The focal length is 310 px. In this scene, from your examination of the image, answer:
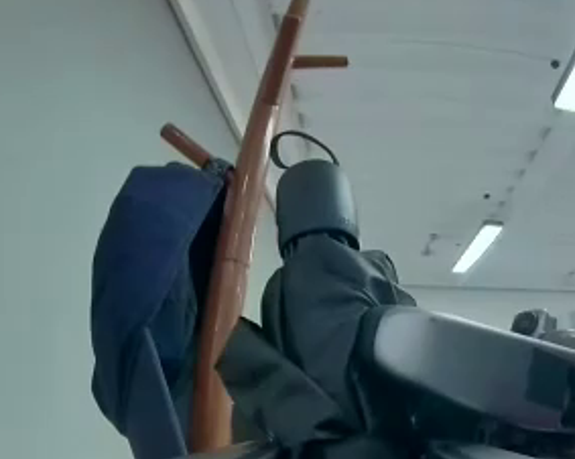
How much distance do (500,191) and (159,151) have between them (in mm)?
2772

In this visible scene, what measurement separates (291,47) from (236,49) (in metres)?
1.52

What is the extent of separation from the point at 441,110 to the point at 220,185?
85.87 inches

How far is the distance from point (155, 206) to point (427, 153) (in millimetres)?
2517

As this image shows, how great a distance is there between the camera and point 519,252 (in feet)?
10.69

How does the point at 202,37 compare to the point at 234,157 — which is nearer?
the point at 202,37

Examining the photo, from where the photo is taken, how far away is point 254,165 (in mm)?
305

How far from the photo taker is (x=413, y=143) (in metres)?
2.28

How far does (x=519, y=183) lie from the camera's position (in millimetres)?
2323

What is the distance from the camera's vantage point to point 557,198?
229.7 centimetres

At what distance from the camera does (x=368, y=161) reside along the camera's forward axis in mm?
2564

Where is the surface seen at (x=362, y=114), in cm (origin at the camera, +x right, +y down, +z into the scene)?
(50.9, -83.9, 216.1)

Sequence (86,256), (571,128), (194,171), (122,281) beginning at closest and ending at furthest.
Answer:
1. (122,281)
2. (194,171)
3. (86,256)
4. (571,128)

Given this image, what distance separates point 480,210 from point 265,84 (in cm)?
314.5

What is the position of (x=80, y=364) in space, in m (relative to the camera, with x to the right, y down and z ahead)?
(-0.691, 0.396, 0.876)

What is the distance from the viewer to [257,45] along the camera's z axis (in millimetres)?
1625

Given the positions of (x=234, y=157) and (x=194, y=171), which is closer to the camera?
(x=194, y=171)

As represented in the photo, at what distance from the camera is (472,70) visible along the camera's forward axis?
5.388 feet

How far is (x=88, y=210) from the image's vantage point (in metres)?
0.98

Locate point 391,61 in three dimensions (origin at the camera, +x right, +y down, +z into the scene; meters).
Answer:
(0.583, -1.052, 1.762)

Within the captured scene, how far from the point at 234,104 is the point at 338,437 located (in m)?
1.97

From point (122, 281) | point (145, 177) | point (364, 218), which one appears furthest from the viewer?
point (364, 218)

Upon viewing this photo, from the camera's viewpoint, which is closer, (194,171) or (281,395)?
(281,395)
